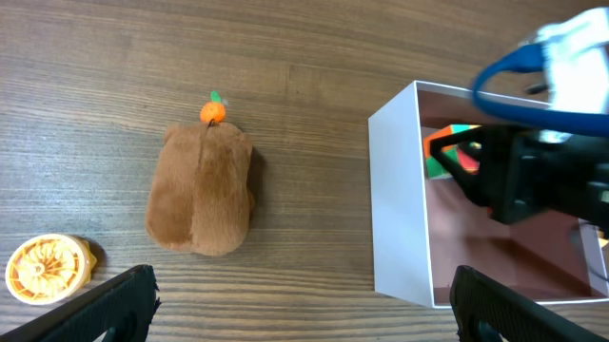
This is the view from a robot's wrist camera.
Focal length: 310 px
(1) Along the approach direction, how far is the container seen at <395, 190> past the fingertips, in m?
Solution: 0.178 m
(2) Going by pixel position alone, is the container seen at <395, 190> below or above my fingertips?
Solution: Above
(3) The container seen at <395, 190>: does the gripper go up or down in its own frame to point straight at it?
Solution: Down
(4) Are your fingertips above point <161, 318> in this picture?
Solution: Yep
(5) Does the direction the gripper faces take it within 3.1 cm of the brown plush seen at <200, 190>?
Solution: Nope
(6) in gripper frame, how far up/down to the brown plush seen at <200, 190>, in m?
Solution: Down 0.030 m
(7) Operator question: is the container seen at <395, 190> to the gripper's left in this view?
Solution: Nope
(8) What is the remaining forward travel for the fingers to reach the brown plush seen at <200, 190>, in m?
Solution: 0.109 m
